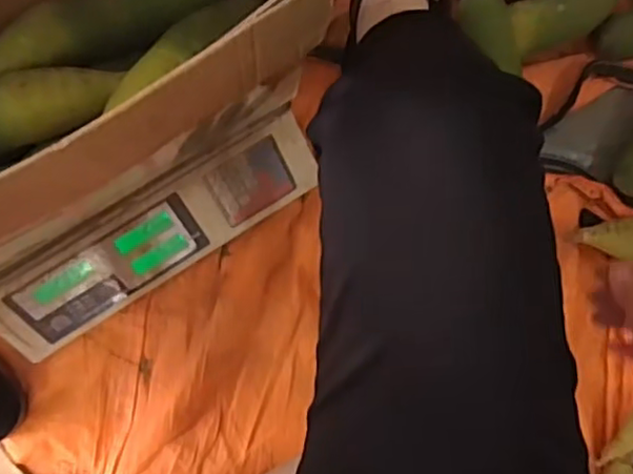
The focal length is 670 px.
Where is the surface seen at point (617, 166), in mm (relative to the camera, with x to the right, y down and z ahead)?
(333, -78, 733)

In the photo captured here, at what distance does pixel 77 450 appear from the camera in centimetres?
67.7

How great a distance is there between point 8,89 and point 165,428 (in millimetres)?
353

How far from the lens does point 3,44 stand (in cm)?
48.8

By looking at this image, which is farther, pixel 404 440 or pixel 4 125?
pixel 4 125

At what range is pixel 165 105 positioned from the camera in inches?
13.84

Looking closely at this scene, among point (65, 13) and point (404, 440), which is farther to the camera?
point (65, 13)

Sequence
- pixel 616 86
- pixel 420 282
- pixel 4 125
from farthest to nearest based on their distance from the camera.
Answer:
pixel 616 86, pixel 4 125, pixel 420 282

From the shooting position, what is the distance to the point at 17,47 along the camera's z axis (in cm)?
49.0

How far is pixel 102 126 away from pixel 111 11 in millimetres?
221

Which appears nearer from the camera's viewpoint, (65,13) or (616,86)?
(65,13)

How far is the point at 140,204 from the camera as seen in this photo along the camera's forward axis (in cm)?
61.1

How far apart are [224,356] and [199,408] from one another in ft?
0.180

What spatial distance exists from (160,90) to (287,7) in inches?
3.07

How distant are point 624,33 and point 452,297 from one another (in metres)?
0.512

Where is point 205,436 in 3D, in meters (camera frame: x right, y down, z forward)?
(-0.108, 0.196, 0.671)

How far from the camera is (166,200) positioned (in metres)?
0.627

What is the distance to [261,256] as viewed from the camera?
0.696 metres

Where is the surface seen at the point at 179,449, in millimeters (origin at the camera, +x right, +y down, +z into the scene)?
(-133, 206, 665)

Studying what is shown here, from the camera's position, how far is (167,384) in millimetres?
686

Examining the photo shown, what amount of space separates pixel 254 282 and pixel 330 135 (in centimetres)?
37.0

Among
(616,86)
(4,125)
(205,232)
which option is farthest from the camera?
(616,86)

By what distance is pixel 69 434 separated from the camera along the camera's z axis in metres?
0.678
